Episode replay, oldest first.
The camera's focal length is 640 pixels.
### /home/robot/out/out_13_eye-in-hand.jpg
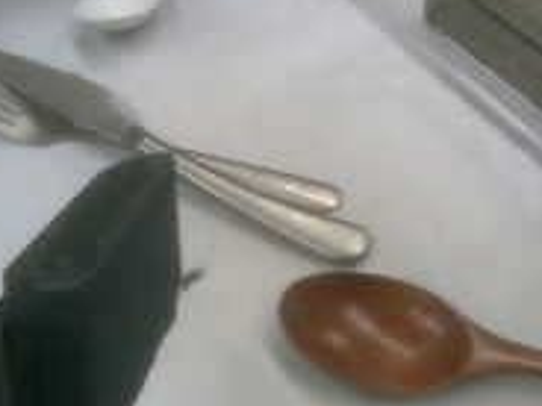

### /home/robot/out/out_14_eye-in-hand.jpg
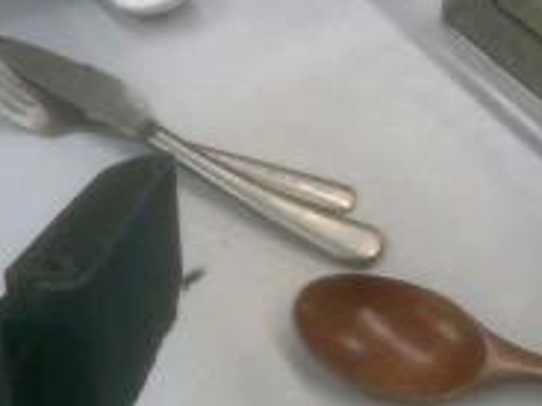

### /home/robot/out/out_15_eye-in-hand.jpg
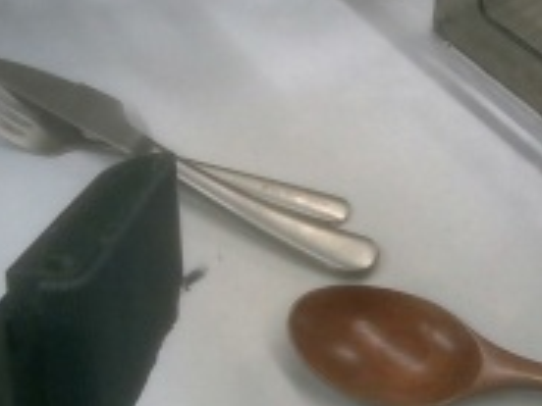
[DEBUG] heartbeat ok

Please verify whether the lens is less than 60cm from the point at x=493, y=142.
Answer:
yes
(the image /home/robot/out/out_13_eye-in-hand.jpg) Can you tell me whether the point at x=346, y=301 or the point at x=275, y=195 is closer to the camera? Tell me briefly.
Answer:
The point at x=346, y=301, by the look of it.
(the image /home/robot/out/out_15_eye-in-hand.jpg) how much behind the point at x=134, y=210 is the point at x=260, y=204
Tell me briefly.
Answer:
18.6cm.
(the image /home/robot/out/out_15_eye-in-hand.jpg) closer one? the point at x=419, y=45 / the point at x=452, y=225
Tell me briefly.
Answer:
The point at x=452, y=225, I think.
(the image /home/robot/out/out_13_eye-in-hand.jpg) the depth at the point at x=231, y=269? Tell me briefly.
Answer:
Estimated at 25.2cm.
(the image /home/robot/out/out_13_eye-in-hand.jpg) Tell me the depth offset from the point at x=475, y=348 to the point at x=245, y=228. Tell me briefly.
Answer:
Around 5.2cm deeper.
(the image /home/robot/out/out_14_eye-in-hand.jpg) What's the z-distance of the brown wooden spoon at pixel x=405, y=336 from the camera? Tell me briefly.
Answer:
About 20.7cm from the camera.
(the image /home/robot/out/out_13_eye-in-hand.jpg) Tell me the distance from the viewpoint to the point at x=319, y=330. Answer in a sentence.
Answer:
Its depth is about 21.3cm.
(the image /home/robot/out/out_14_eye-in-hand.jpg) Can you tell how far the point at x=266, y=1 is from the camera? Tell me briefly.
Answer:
34.1cm or so.
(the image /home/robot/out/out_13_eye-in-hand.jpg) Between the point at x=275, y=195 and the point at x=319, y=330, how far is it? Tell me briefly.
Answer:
approx 7.2cm
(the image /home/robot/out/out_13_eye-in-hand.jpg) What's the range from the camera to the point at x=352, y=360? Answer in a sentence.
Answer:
The depth is 20.8cm.
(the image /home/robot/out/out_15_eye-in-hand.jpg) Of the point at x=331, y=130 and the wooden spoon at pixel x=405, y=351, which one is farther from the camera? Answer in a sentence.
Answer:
I'd go with the point at x=331, y=130.
